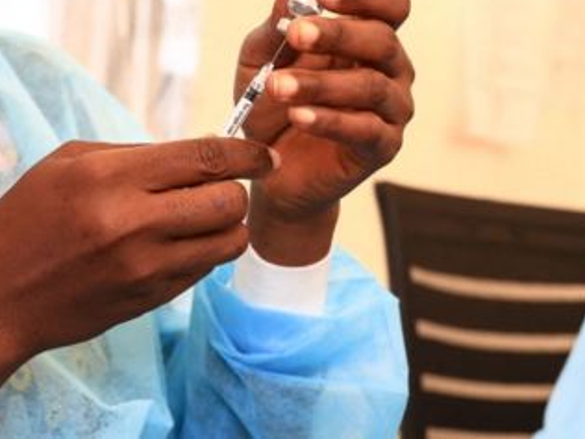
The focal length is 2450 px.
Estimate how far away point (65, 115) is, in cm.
152.5
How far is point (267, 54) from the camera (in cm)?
136.2
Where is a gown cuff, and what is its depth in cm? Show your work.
Location: (282, 284)
Opposite edges: (232, 276), (326, 291)
Size in the image = sqrt((326 - 232)**2 + (291 - 276)**2) = 95 px
Actual size ~ 5.5 cm
Distance = focal length * actual size / size in the image = 2450 * 5.5 / 95 = 141.8 cm
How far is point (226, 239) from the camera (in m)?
1.241
